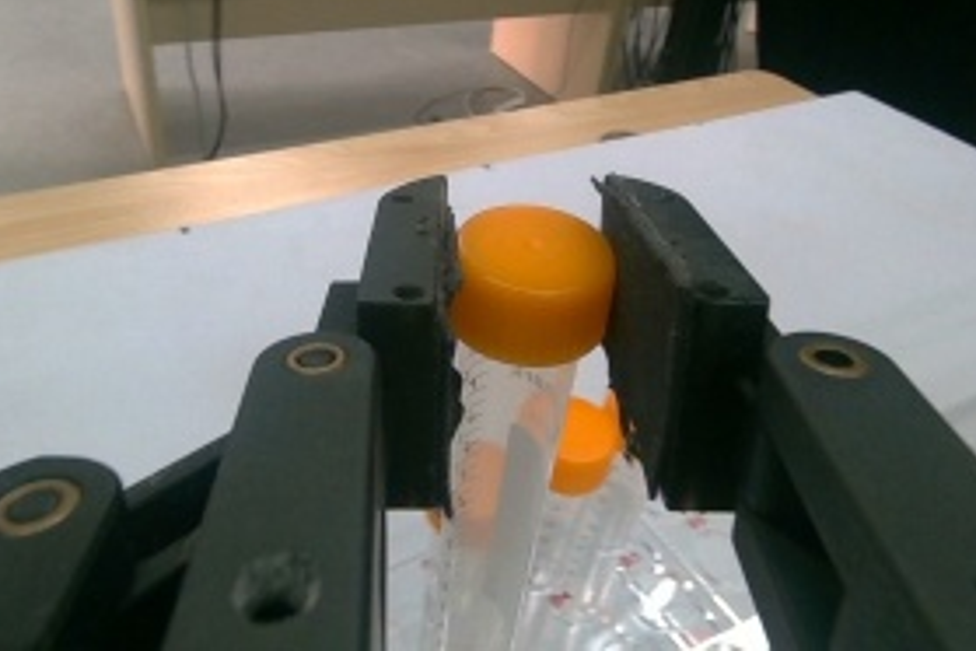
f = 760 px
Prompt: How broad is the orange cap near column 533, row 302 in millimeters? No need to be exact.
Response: 19 millimetres.

